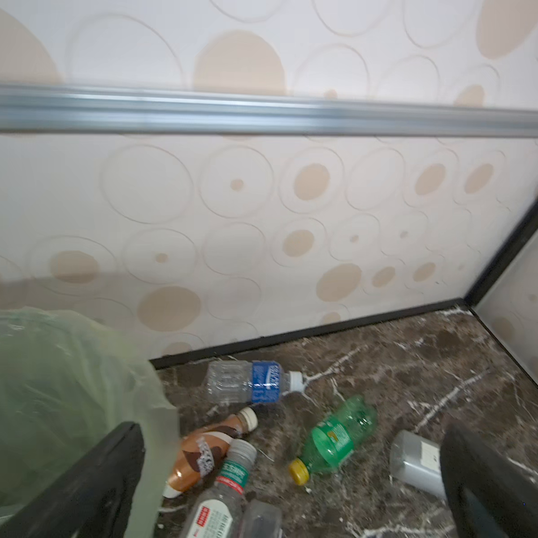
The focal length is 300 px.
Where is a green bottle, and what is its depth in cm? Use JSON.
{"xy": [340, 432], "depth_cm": 45.7}
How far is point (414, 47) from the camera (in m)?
0.366
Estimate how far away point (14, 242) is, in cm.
37.0
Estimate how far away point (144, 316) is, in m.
0.519
